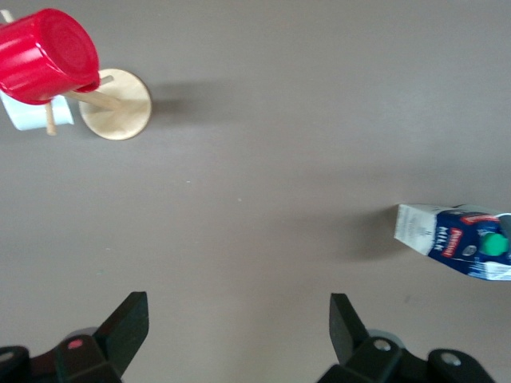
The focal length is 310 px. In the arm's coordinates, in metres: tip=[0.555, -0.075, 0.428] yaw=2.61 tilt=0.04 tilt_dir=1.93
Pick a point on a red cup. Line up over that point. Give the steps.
Red cup: pixel (49, 55)
Going straight down, the gripper lands at: (246, 202)
Error right in the picture ≈ -0.163 m
Error up in the picture ≈ 0.174 m
Picture right, in the arm's axes = (cos(yaw), sin(yaw)) = (cos(2.61), sin(2.61)) = (-0.862, 0.507)
Picture up, in the arm's axes = (-sin(yaw), cos(yaw)) = (-0.507, -0.862)
Move = error right · picture right + error up · picture up = -0.163 · (-0.862, 0.507) + 0.174 · (-0.507, -0.862) = (0.052, -0.233) m
Goal = tip + move = (0.555, -0.075) + (0.052, -0.233) = (0.607, -0.308) m
Length of the move = √(0.052² + (-0.233)²) = 0.239 m
Lined up already (within 0.02 m)? 0.239 ≥ 0.02, so no
